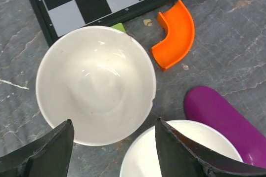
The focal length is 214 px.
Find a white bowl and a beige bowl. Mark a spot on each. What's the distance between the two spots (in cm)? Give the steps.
White bowl: at (150, 174), depth ≈ 24.9 cm
Beige bowl: at (95, 83), depth ≈ 26.0 cm
Offset in the image plane ≈ 12.6 cm
Depth offset = 26.0 - 24.9 = 1.1 cm
Total distance = √(offset in the image plane² + depth offset²) = √(12.6² + 1.1²) = 12.6 cm
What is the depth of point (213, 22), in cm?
27.4
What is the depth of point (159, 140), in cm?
13.3
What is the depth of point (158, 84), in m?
0.268
